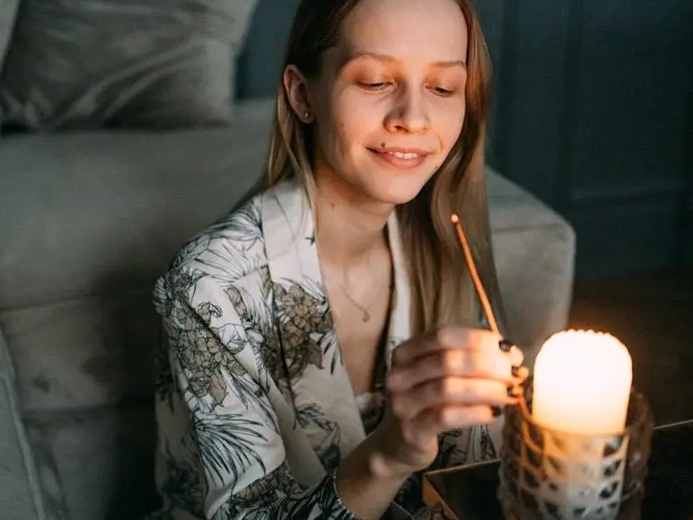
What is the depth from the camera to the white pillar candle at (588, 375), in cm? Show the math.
Edges: (581, 330), (581, 435)
Real size across the view ~ 7.0 cm
Apparent size = 435 - 330 = 105 px
Focal length ~ 1020 px
Depth = focal length * real size / apparent size = 1020 * 7.0 / 105 = 68.0 cm
